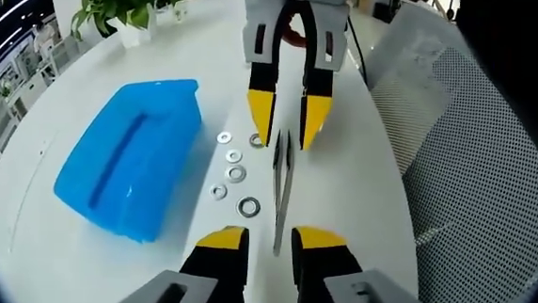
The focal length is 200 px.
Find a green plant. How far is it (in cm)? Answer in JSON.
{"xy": [132, 0], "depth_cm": 34.5}
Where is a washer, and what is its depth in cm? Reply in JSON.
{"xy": [247, 200], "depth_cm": 16.2}
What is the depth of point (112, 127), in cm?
19.0
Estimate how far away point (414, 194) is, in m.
0.178
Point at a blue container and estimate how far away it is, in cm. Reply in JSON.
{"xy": [119, 174], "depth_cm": 17.4}
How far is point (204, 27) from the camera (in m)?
0.520
